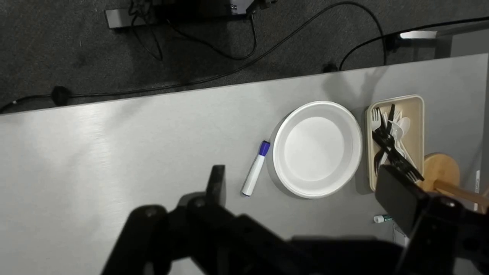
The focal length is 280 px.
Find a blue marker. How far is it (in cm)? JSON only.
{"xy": [256, 168], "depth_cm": 62.7}
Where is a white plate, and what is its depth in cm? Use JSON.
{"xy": [317, 148], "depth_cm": 66.3}
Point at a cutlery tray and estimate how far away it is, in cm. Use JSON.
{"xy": [414, 124], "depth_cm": 68.2}
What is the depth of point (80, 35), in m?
1.130
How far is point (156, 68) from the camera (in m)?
1.225
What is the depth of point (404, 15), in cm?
148.6
